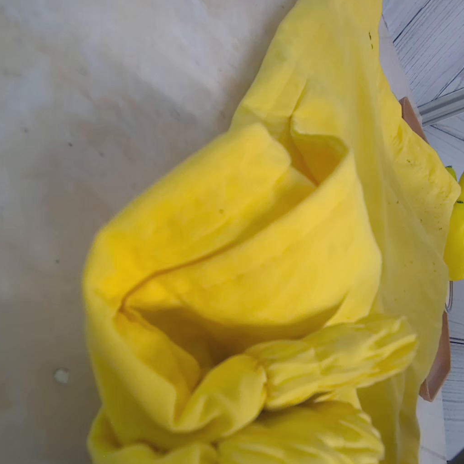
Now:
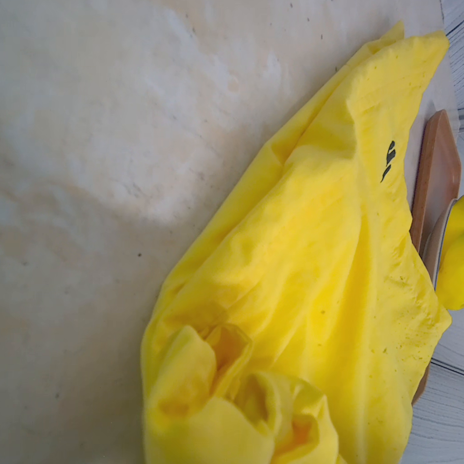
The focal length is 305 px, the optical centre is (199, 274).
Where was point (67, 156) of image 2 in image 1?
[132, 77]
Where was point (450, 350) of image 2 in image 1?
out of view
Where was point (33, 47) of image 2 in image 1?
out of view
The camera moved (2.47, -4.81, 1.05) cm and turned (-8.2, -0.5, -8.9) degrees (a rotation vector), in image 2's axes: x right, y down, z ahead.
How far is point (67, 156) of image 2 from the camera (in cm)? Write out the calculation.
Same point in image 1: (132, 77)
Lens distortion: small, but non-square pixels can throw off triangulation
Estimated depth ≈ 8.1 cm
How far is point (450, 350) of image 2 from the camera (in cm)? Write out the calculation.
Same point in image 1: out of view, so can't triangulate
Estimated depth ≈ 55.8 cm
